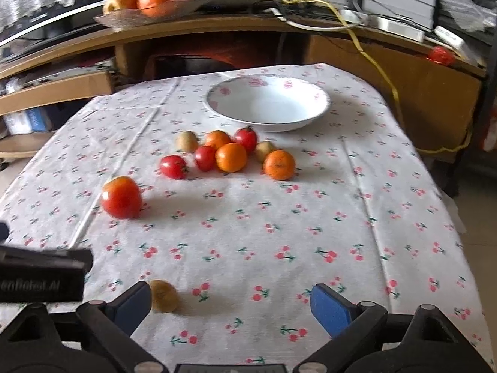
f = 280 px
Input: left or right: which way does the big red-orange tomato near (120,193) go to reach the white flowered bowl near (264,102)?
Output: Right.
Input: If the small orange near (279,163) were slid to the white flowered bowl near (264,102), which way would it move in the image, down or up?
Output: Up.
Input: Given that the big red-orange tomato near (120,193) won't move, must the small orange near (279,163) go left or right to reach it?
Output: Left.
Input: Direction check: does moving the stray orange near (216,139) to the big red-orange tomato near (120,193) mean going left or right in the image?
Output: Left.
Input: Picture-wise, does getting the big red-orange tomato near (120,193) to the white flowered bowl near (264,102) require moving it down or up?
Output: Up.
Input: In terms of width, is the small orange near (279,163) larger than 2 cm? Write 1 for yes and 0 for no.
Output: 1
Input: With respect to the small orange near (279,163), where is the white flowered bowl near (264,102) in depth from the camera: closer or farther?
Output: Farther.
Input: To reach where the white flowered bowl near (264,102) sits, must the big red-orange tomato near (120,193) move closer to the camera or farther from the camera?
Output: Farther.
